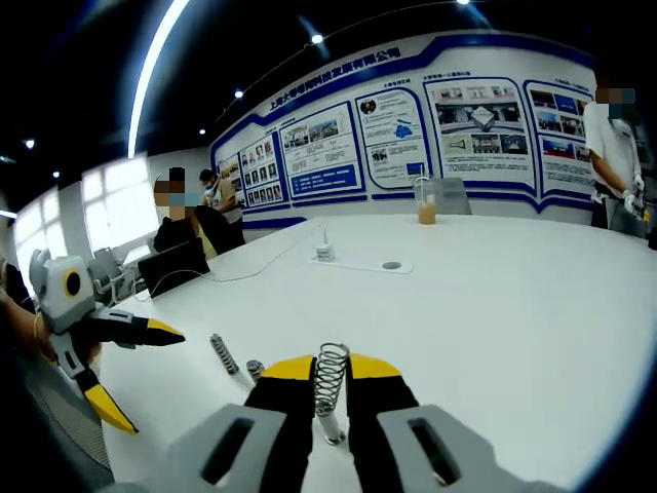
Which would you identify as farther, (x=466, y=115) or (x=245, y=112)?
(x=245, y=112)

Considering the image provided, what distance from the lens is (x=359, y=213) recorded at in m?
2.48

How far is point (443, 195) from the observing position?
58.28 inches

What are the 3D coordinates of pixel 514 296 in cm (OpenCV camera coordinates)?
(28.9, 6.7, 24.6)

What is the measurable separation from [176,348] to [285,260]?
1.276ft

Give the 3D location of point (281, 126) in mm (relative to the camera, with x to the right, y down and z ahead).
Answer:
(-713, -1795, 2613)

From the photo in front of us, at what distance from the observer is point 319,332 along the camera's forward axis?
11.08 inches

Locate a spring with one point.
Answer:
(329, 379)

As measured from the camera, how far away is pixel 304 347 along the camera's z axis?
255 millimetres

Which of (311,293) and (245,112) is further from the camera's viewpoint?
(245,112)

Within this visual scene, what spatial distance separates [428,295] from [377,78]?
2333 mm

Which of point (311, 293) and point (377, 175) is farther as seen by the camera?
point (377, 175)

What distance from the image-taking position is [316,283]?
43.1cm

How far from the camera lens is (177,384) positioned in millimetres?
187

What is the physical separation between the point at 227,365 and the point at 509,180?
2209 millimetres

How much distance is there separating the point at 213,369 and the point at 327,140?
8.432 feet

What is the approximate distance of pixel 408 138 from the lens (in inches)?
70.57

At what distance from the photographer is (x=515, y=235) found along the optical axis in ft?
1.59
